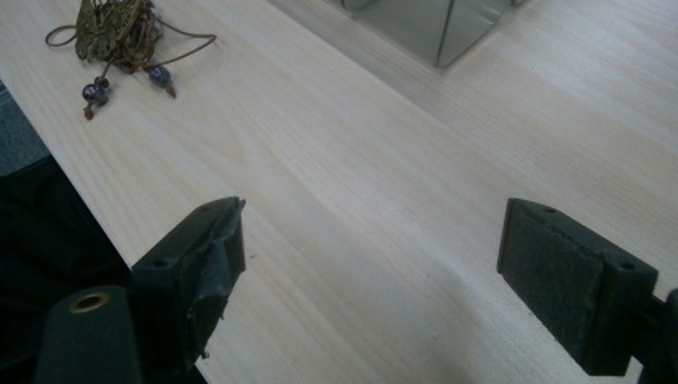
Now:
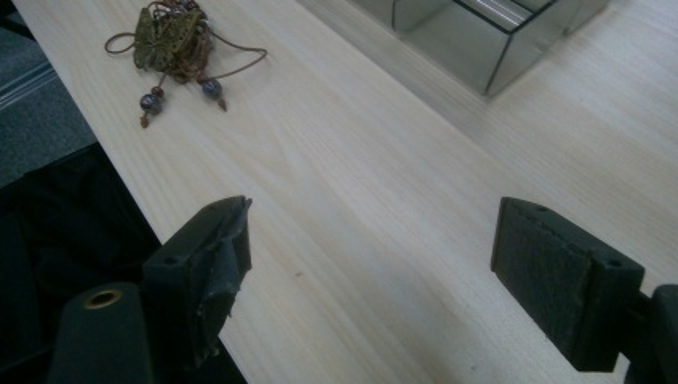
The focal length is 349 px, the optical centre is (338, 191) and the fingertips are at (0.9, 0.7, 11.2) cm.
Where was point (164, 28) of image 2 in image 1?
[106, 15]
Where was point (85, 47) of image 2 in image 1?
[25, 41]
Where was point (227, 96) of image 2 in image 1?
[176, 83]
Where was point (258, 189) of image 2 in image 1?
[209, 173]
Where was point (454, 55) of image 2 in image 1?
[405, 29]
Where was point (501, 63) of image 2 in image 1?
[447, 30]
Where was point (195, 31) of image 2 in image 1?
[139, 17]
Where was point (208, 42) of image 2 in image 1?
[153, 28]
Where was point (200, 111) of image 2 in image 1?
[148, 99]
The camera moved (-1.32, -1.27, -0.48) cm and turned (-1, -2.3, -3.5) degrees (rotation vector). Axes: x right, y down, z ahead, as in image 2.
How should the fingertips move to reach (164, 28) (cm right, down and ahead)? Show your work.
In image 1: (106, 15)
Lens distortion: small
Corrected for the turn = (106, 15) rotated by (1, 2.3, 3.5) degrees = (135, -1)
Disparity in x = 135 − 164 = -29 px
Pixels from centre = 135 − 338 = -203 px
Depth = (focal length × move right − pixels from centre × move ahead) / disparity = (349 × (-1.32) − (-203) × (-0.48)) / (-29) = (-460.68 − 97.44) / (-29) = -558.12 / (-29) = 19.2 cm
Right of the camera ≈ -9.7 cm
Down from the camera ≈ -9.1 cm
Offset = (right, down, depth) − fingertips = (-9.7, -9.1, 19.2) − (0.9, 0.7, 11.2) = (-10.6, -9.8, 8.0) cm
Between the fingers? no
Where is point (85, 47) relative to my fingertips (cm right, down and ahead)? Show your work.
In image 1: (25, 41)
Lens distortion: small
Corrected for the turn = (25, 41) rotated by (1, 2.3, 3.5) degrees = (57, 21)
Disparity in x = 57 − 85 = -28 px
Pixels from centre = 57 − 338 = -281 px
Depth = (focal length × move right − pixels from centre × move ahead) / disparity = (349 × (-1.32) − (-281) × (-0.48)) / (-28) = (-460.68 − 134.88) / (-28) = -595.56 / (-28) = 21.3 cm
Right of the camera ≈ -15.6 cm
Down from the camera ≈ -8.9 cm
Offset = (right, down, depth) − fingertips = (-15.6, -8.9, 21.3) − (0.9, 0.7, 11.2) = (-16.5, -9.6, 10.1) cm
Between the fingers? no
